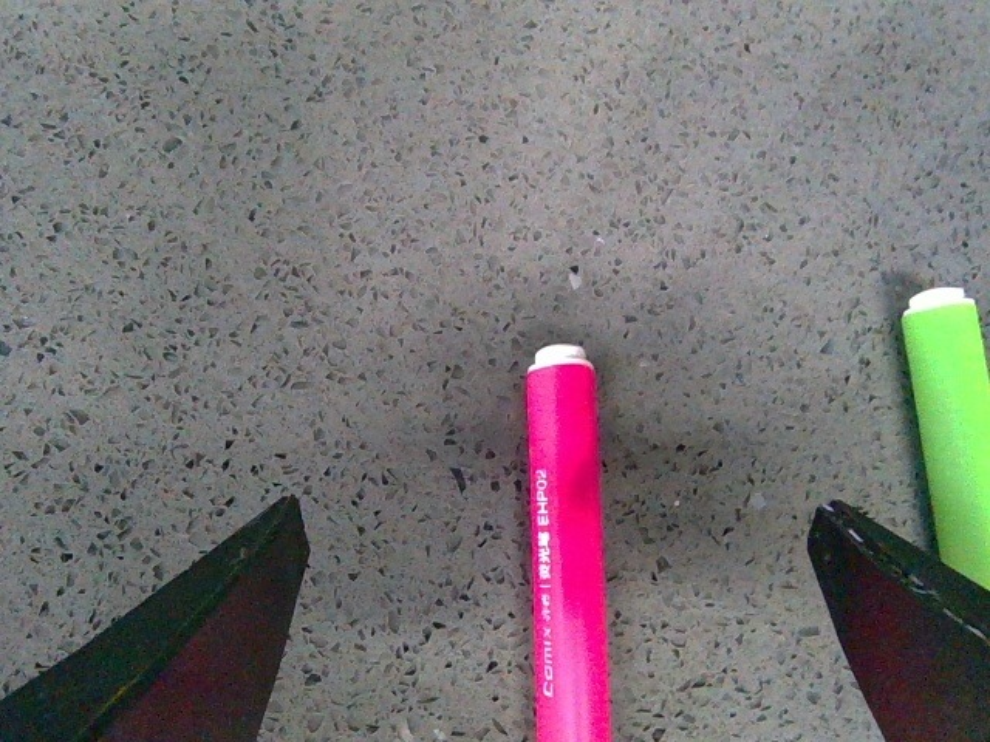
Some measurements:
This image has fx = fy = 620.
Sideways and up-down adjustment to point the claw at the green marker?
9.7cm right, then 0.2cm up

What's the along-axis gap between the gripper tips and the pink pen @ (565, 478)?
2.4cm

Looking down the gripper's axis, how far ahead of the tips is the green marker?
5.0cm

